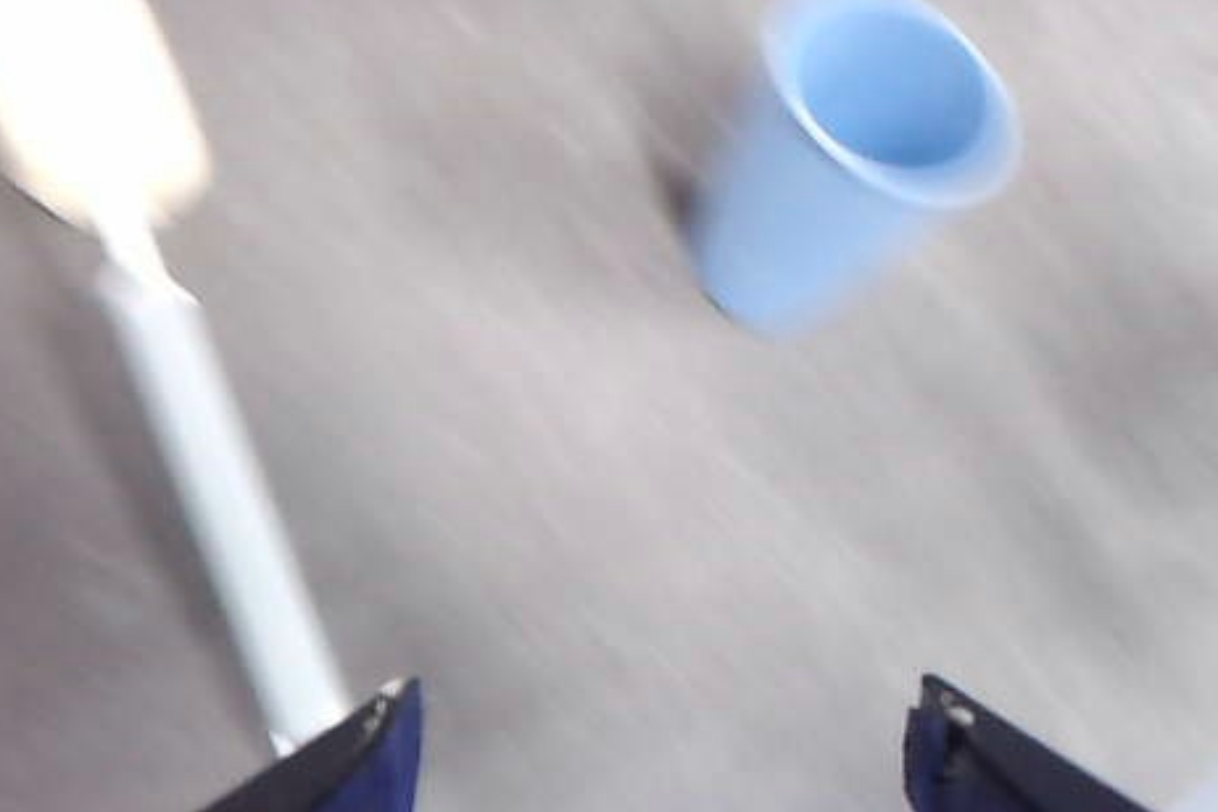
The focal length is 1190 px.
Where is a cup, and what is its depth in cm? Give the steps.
Position in the image: (873, 122)
Endpoints: (691, 235), (964, 37)
Span in pixels = sqrt((964 - 691)^2 + (235 - 37)^2) = 337 px
Real span ≈ 11.9 cm
Depth = focal length * real span / span in pixels = 1190 * 11.9 / 337 = 42.0 cm
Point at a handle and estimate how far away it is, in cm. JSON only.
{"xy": [154, 312], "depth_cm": 36.2}
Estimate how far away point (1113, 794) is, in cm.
8.9
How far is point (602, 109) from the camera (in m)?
0.487
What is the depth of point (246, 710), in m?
0.342
